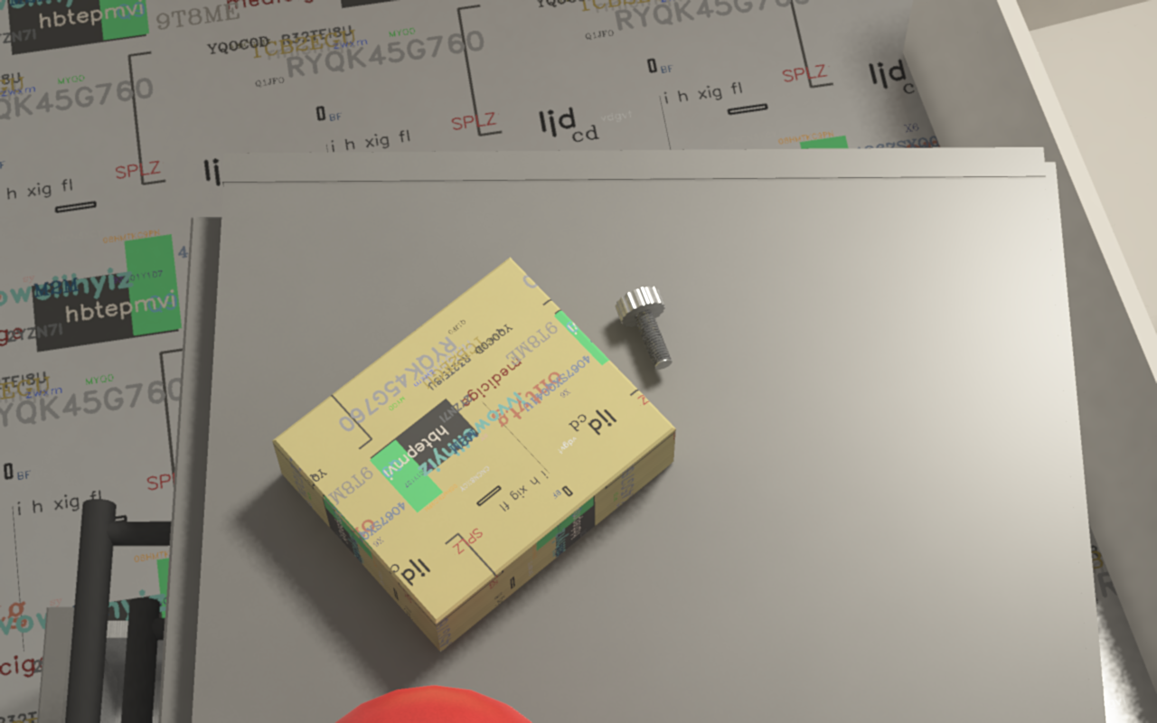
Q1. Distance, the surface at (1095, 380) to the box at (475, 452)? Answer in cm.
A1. roughly 53 centimetres

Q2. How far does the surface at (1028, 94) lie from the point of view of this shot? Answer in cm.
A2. That's 121 centimetres.

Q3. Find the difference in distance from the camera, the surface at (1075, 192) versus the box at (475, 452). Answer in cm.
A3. Estimated 41 centimetres.

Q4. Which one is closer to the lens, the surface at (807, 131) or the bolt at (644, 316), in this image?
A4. I'd say the bolt at (644, 316).

